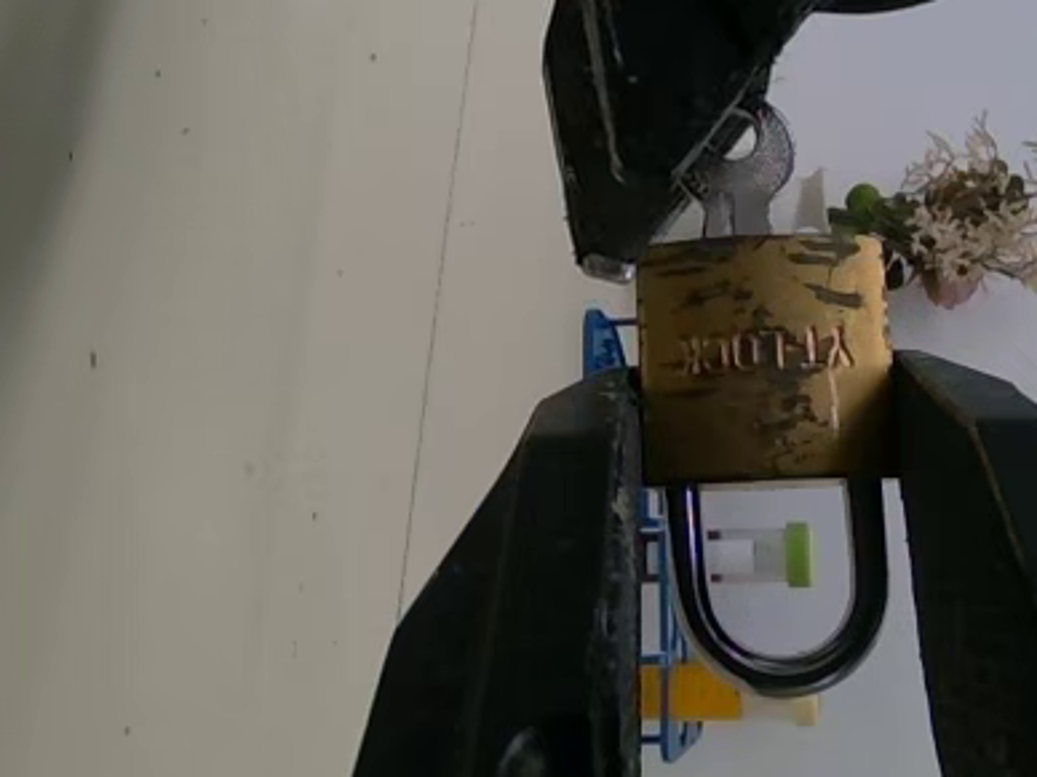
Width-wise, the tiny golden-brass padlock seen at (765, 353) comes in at 1 in.
